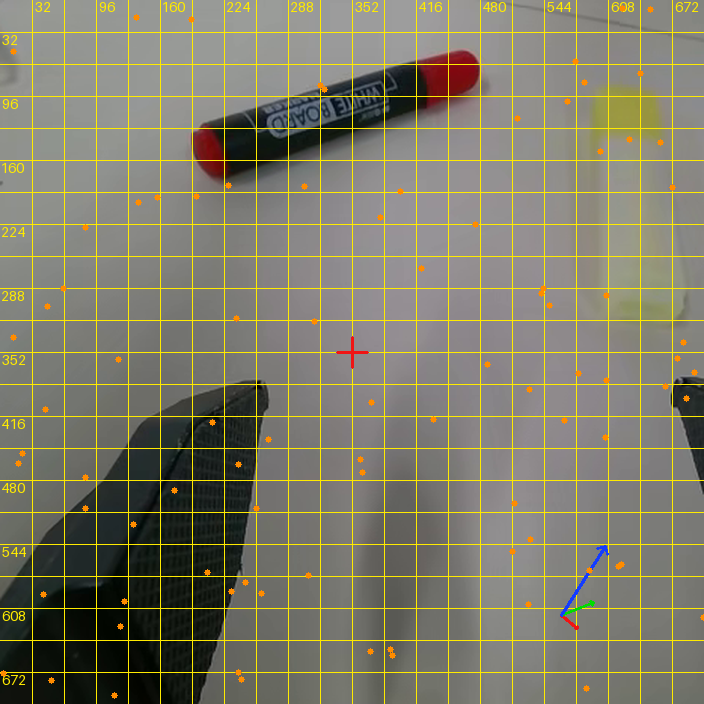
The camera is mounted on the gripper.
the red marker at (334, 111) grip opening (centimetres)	1.8
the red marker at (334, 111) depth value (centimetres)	21.4
